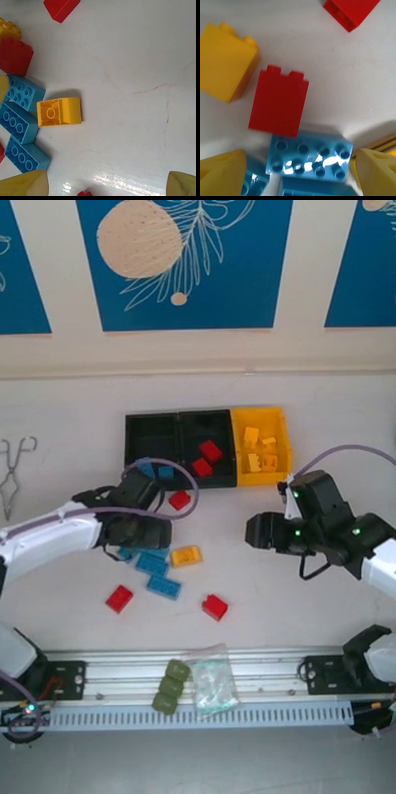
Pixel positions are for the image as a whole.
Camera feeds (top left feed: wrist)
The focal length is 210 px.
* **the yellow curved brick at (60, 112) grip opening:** 3.0 cm.
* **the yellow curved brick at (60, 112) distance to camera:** 24.5 cm.
